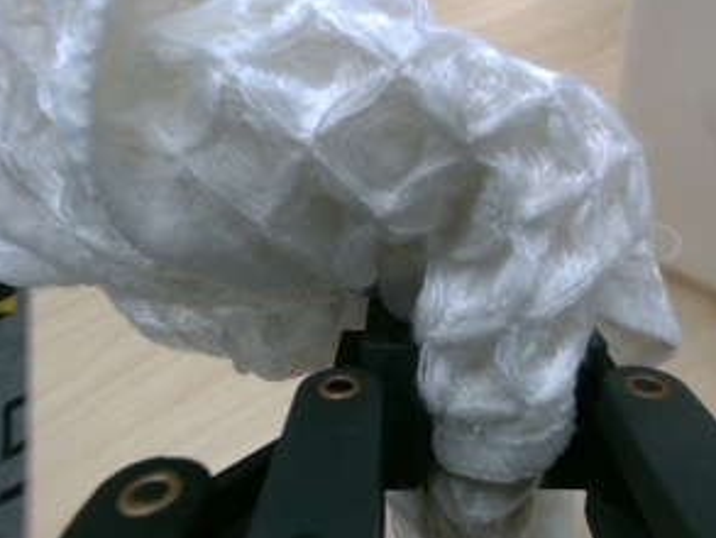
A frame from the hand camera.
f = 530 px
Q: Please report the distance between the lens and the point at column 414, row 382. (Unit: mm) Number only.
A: 75
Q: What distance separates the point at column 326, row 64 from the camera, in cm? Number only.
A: 6.2
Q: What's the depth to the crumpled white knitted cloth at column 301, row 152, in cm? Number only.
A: 6.2
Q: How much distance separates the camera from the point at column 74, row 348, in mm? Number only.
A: 278
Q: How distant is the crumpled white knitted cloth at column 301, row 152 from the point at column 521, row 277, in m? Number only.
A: 0.031
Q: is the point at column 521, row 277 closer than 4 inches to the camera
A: yes
